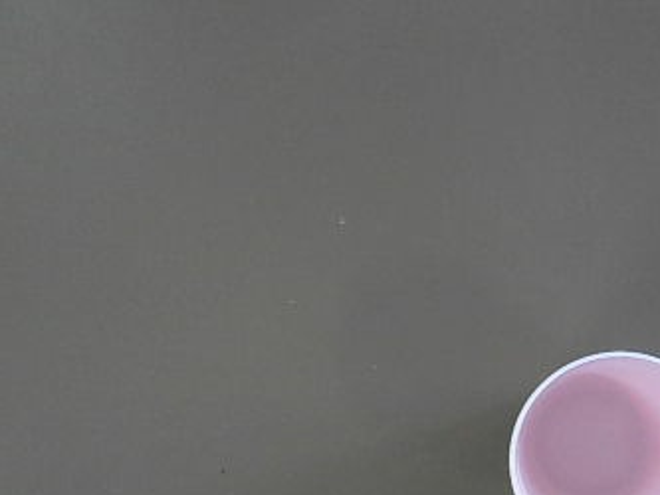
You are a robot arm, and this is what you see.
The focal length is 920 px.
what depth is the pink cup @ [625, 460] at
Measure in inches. It's 14.8in away.
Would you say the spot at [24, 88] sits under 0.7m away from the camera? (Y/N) Y.
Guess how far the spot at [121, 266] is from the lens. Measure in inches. About 16.5in from the camera.
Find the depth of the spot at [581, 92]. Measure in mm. Approximately 402mm.
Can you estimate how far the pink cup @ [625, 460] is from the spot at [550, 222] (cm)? approx 10.7cm
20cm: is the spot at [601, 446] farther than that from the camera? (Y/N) Y.
